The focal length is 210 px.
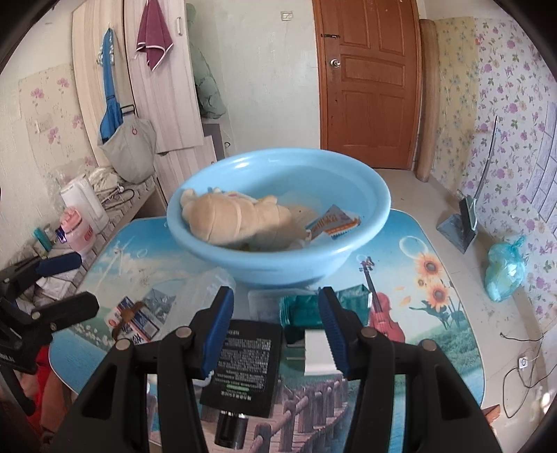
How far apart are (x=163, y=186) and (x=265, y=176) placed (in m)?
0.926

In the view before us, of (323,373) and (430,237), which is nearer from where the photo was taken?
(323,373)

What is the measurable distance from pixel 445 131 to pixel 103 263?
1972mm

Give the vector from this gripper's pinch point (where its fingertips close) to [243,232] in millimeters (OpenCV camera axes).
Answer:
(-28, -39, 46)

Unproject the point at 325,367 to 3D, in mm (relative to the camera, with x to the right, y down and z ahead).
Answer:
(39, 104, 141)

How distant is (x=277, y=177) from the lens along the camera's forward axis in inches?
13.18

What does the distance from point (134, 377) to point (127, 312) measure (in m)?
0.170

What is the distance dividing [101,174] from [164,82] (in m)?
0.551

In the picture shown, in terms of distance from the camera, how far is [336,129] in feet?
4.788

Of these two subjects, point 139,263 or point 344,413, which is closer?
point 344,413

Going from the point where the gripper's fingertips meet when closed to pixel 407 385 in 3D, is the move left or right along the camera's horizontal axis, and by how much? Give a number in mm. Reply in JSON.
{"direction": "right", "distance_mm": 49}

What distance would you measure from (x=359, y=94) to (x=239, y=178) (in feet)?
4.906

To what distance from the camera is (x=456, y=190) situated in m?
1.122

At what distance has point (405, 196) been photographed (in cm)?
132.4

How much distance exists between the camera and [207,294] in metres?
0.177

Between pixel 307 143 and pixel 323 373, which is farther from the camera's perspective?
pixel 307 143

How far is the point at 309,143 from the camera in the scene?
1.554 meters

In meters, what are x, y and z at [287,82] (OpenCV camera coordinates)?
(0.082, -1.084, 1.229)

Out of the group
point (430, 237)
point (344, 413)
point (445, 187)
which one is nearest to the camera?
point (344, 413)

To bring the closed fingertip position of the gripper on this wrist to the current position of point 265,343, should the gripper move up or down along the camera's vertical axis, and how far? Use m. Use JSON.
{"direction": "down", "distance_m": 0.054}

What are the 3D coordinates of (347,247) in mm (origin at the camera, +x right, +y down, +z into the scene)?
(51, 8, 146)

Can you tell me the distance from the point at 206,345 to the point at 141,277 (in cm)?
25.6

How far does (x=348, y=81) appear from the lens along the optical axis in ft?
3.894

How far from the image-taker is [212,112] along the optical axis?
1.089 metres

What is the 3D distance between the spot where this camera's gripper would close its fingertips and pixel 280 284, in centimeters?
6.7

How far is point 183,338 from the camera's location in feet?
0.231

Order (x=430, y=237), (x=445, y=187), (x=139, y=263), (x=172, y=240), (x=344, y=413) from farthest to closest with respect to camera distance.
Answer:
(x=445, y=187) → (x=430, y=237) → (x=172, y=240) → (x=139, y=263) → (x=344, y=413)
